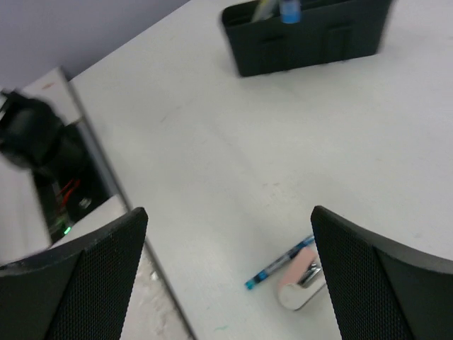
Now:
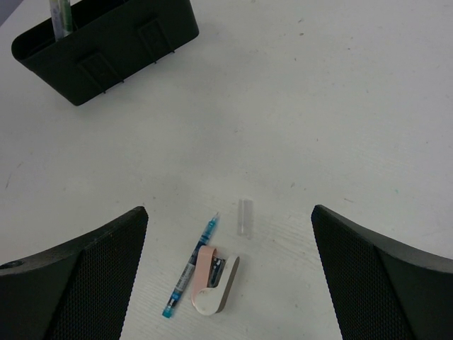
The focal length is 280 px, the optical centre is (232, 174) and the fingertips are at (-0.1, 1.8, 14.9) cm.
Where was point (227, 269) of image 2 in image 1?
[321, 278]
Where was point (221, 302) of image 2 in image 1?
[304, 303]
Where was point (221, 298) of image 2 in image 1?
[306, 300]
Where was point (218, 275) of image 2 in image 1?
[310, 279]
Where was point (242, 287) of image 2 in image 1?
[325, 301]
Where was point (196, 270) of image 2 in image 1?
[292, 265]
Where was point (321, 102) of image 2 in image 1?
out of view
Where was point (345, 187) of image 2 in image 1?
out of view
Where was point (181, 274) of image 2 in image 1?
[274, 259]
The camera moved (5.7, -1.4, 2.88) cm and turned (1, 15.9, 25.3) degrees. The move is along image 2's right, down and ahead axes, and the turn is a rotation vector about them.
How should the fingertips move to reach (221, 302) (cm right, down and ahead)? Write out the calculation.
Match in image 1: (304, 303)
Lens distortion: small
Corrected for the turn = (304, 303) rotated by (-1, -15.9, -25.3) degrees = (274, 277)
Shift in x = 274 − 221 = 53 px
Pixels from centre = 274 − 232 = 42 px
Depth = (focal length × move right − pixels from centre × move ahead) / shift = (280 × 5.7 − 42 × 2.88) / 53 = (1596 − 120.96) / 53 = 1475.04 / 53 = 27.8 cm
Right of the camera = (x − centre x) × depth / focal length = (221 − 232) × 27.8 / 280 = -1.1 cm
Down from the camera = (y − centre y) × depth / focal length = (302 − 174) × 27.8 / 280 = 12.7 cm
From the fingertips = (right, down, depth) − fingertips = (-1.1, 12.7, 27.8) − (-0.1, 1.8, 14.9) = (-1.0, 10.9, 12.9) cm
Is that point where the fingertips would close? no
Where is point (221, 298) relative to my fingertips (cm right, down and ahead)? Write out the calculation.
Match in image 1: (306, 300)
Lens distortion: small
Corrected for the turn = (306, 300) rotated by (-1, -15.9, -25.3) degrees = (274, 273)
Shift in x = 274 − 221 = 53 px
Pixels from centre = 274 − 232 = 42 px
Depth = (focal length × move right − pixels from centre × move ahead) / shift = (280 × 5.7 − 42 × 2.88) / 53 = (1596 − 120.96) / 53 = 1475.04 / 53 = 27.8 cm
Right of the camera ≈ -1.0 cm
Down from the camera ≈ 12.5 cm
From the fingertips = (right, down, depth) − fingertips = (-1.0, 12.5, 27.8) − (-0.1, 1.8, 14.9) = (-0.9, 10.7, 12.9) cm
Is that point where the fingertips would close? no
